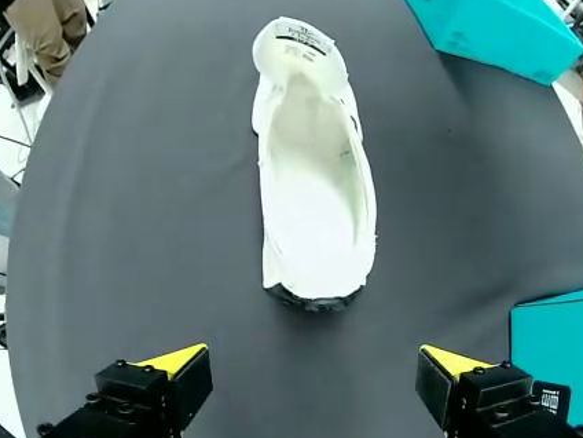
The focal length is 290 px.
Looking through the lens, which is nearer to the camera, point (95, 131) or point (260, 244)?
point (260, 244)

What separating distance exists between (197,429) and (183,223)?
0.204 metres

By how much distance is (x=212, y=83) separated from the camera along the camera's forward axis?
33.3 centimetres

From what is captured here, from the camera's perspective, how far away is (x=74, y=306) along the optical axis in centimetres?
24.8

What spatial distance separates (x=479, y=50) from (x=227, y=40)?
0.398 metres

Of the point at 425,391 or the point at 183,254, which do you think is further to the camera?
the point at 183,254

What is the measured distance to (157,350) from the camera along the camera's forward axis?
9.37 inches

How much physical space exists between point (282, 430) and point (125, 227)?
25.7cm

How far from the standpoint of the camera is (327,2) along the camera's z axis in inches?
15.82

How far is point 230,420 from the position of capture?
0.715ft

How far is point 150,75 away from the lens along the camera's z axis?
34.4 cm

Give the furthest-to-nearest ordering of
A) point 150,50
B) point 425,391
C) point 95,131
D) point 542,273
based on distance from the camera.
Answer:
1. point 150,50
2. point 95,131
3. point 542,273
4. point 425,391

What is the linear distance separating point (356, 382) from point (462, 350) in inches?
4.60

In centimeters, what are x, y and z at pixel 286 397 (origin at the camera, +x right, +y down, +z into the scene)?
(-0.7, 16.0, 22.6)

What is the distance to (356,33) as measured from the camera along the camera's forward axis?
14.57 inches

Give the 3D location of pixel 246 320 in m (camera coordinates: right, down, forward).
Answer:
(-0.041, 0.090, 0.248)

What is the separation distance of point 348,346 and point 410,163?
0.671 feet

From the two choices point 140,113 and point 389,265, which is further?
point 140,113

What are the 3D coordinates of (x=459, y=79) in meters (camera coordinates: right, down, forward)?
(0.248, -0.220, 0.349)

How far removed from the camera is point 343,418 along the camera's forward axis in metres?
0.218

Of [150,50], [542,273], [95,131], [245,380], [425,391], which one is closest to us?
[425,391]

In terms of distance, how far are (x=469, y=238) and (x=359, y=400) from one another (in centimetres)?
20.4

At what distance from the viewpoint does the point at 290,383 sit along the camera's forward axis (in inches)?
9.05
